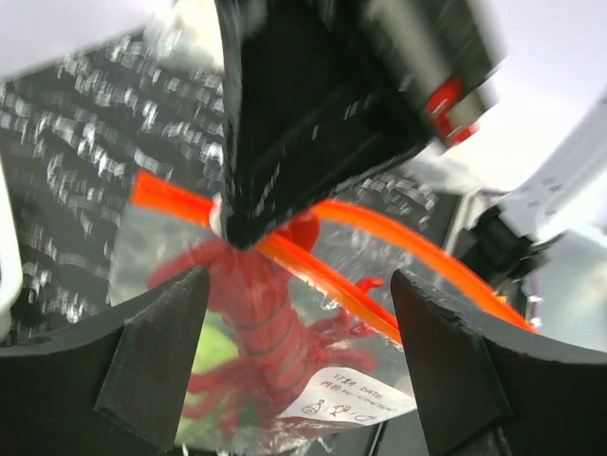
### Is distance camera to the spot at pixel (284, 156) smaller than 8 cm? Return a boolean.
False

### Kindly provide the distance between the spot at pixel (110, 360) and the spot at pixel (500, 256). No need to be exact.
The distance is about 47 cm.

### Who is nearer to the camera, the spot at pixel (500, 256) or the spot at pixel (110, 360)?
The spot at pixel (110, 360) is closest.

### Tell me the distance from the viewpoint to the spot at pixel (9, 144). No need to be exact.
Around 51 cm.

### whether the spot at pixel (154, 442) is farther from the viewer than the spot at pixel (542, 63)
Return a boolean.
False

